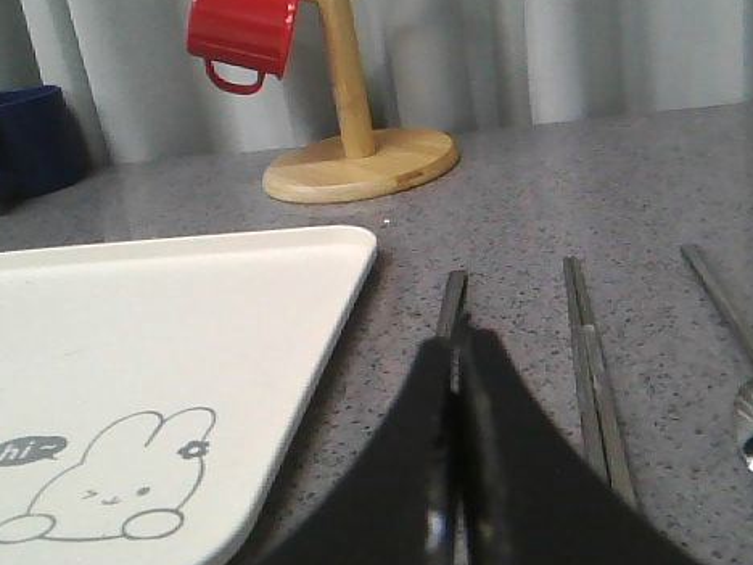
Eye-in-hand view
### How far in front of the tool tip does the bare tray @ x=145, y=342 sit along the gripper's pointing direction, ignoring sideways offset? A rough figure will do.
9 in

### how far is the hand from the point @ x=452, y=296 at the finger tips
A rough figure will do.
11 in

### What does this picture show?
A speckled grey tabletop holds a white tray with a rabbit drawing, a pair of chopsticks, other slim utensils, a red mug on a wooden stand and a dark blue container, with a dark gripper in the foreground.

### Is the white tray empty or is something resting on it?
Empty

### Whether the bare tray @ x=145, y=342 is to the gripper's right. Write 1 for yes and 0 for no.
0

